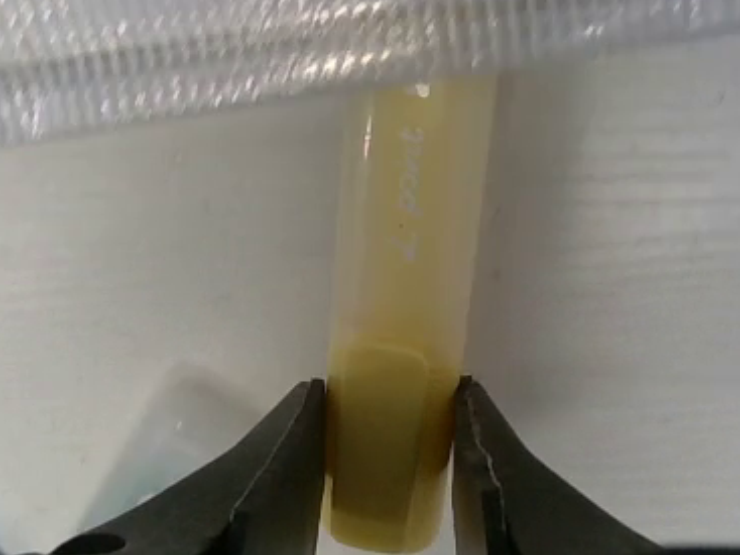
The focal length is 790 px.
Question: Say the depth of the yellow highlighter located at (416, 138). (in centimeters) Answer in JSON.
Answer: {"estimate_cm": 12.4}

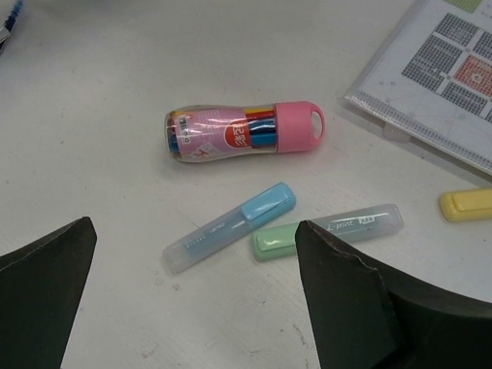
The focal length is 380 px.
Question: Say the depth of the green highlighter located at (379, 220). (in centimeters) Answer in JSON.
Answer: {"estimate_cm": 29.5}

